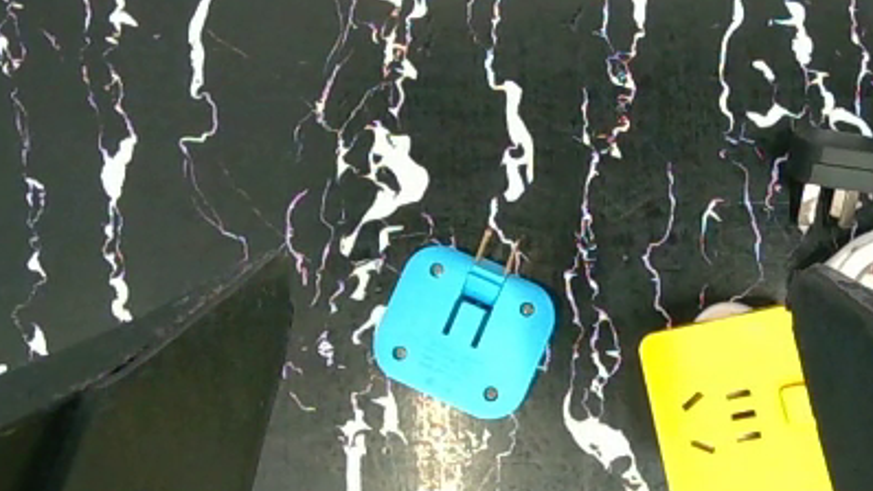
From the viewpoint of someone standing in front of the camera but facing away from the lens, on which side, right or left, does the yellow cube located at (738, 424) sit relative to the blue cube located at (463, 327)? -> right
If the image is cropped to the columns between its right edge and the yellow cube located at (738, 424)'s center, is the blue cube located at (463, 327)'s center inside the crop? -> no
